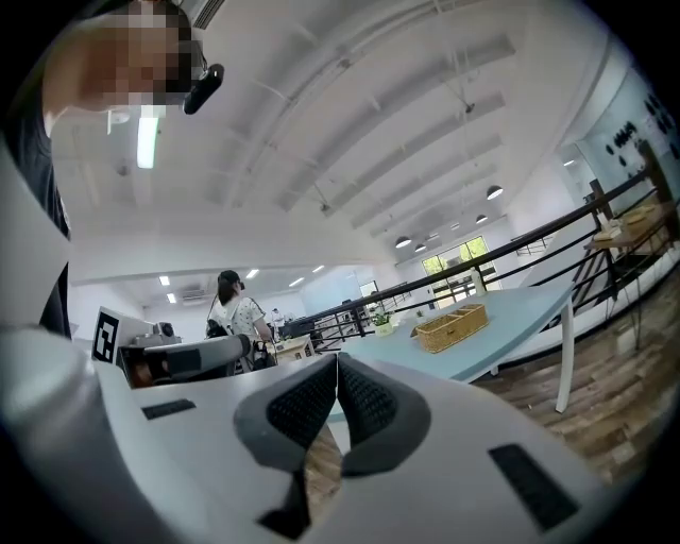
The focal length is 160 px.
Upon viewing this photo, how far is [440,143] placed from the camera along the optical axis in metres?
2.81

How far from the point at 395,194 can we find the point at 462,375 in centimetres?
525.7

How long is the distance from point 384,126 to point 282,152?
1.94 m

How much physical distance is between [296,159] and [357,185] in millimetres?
1830

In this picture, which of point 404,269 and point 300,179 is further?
point 404,269

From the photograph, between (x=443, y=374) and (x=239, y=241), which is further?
(x=239, y=241)

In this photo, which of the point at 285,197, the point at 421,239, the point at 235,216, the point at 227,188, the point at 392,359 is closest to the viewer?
the point at 392,359

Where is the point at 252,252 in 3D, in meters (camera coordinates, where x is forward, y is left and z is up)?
(2.749, 1.591, 0.410)

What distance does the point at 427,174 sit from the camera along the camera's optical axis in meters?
3.89

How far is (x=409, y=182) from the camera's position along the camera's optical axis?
4.17 meters

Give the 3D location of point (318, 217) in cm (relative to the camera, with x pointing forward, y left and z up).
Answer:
(445.0, 58.6, 164.6)

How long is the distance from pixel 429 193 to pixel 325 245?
395.8cm

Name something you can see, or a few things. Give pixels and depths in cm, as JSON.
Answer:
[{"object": "box", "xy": [452, 327], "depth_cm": 53.1}]

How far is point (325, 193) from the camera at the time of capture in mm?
3837

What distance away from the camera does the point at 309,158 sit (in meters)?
2.59

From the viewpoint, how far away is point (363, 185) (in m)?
3.74

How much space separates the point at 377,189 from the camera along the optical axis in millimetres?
4182

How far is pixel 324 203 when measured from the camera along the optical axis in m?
2.95
